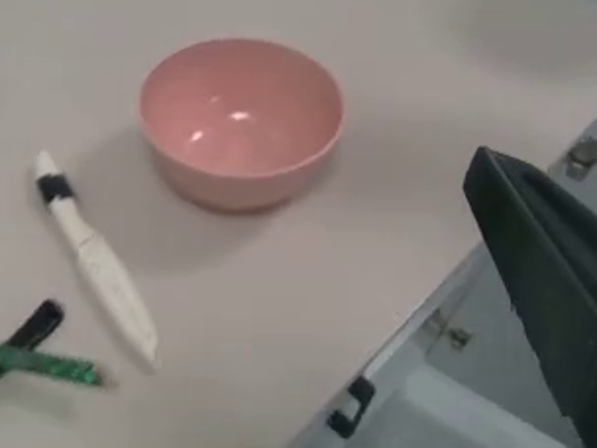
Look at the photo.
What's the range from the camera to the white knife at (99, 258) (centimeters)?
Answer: I'd say 42.0 cm.
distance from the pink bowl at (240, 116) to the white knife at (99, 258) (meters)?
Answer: 0.173 m or so.
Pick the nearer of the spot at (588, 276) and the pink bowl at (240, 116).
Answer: Should be the spot at (588, 276).
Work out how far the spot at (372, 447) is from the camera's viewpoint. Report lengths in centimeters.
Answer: 116.3 cm from the camera.
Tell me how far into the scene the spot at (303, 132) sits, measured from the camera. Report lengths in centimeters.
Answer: Close to 49.8 cm.
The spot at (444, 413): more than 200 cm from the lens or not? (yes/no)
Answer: no
